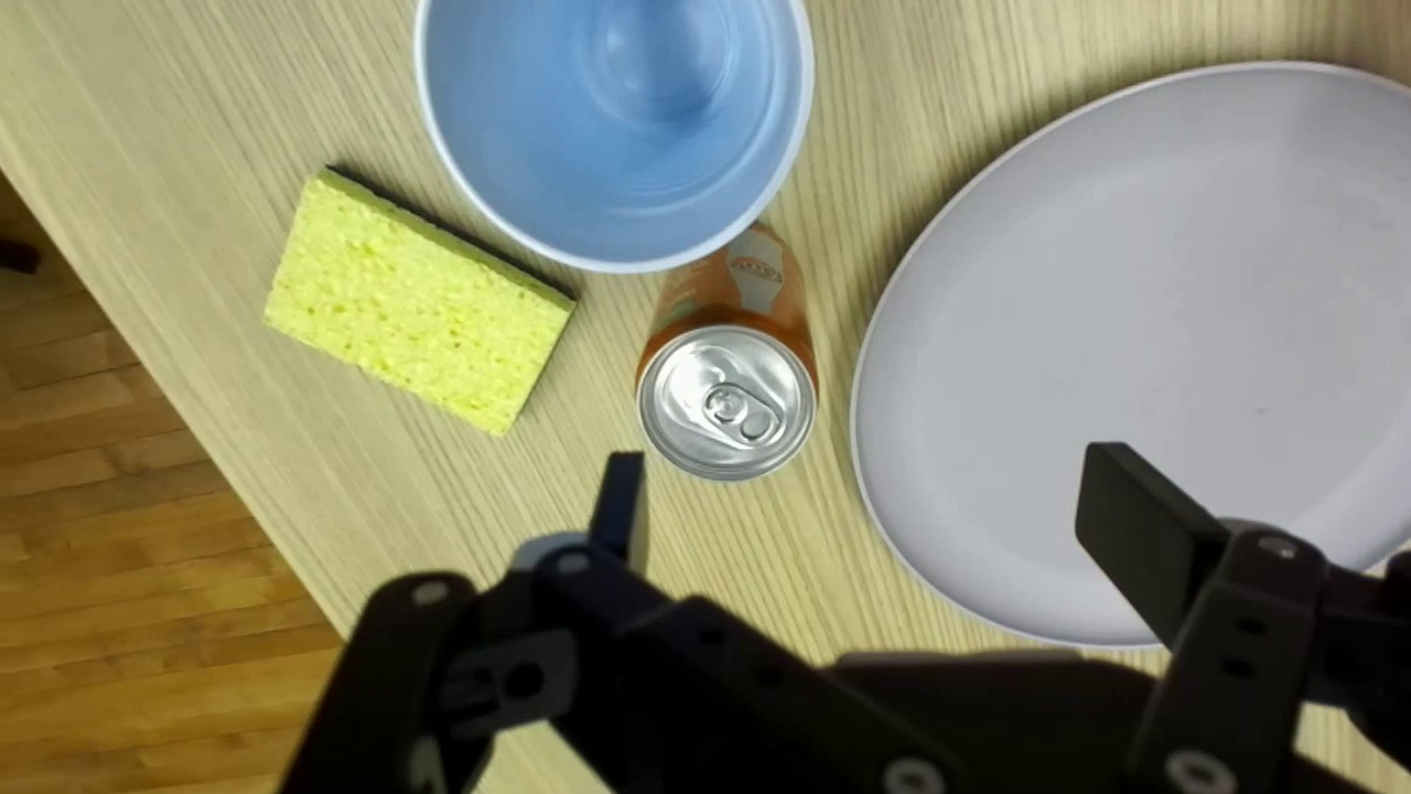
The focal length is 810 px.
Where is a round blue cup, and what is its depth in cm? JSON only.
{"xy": [614, 108], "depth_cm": 29.8}
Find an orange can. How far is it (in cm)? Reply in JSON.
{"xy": [728, 371], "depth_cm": 23.3}
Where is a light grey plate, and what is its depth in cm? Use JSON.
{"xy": [1149, 296], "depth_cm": 32.2}
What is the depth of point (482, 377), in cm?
33.7
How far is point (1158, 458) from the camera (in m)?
0.35
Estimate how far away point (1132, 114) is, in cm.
29.3
